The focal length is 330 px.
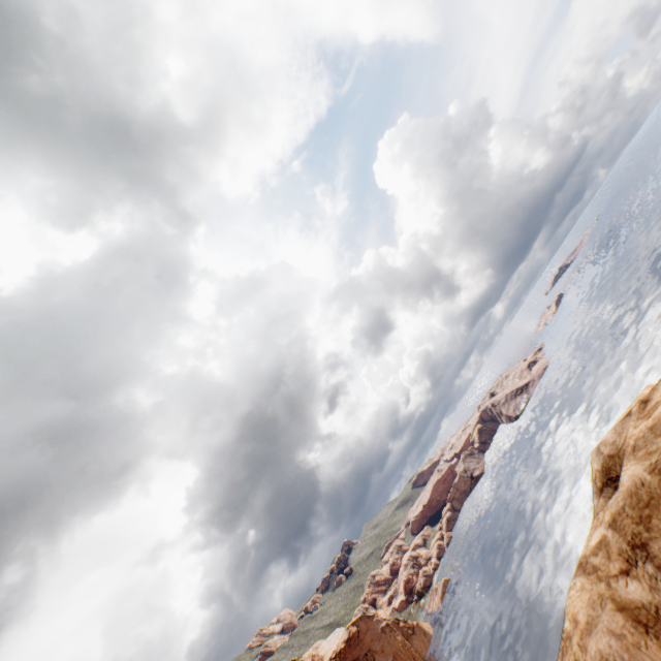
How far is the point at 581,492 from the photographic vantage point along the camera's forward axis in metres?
62.7

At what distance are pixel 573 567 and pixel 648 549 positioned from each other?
7085 centimetres

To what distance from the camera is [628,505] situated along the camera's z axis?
3.57m

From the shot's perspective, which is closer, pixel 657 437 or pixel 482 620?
pixel 657 437

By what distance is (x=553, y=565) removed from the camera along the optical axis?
58.1m

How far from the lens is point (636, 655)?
9.23 feet

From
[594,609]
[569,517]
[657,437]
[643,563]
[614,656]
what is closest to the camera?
[614,656]

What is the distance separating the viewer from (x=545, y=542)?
64312mm

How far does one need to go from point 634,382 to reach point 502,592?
51202mm

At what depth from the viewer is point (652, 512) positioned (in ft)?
10.9

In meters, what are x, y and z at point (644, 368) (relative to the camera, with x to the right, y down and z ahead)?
(63.64, 7.63, 66.88)

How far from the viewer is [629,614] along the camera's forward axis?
119 inches

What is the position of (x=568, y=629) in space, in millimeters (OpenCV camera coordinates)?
(2617, 3287, 3633)

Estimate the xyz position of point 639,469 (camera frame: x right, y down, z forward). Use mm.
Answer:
(3387, 1521, 3619)

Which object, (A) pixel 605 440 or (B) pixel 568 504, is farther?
(B) pixel 568 504

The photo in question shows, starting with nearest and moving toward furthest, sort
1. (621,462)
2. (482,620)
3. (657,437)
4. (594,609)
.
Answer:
(594,609)
(657,437)
(621,462)
(482,620)

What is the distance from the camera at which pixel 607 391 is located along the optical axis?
250 feet

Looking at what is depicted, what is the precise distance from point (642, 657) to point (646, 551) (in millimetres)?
854

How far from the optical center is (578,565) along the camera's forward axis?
399cm

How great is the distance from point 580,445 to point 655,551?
9082cm

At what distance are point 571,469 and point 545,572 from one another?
2265cm

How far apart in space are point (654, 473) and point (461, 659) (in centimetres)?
9700

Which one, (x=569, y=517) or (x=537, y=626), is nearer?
(x=537, y=626)
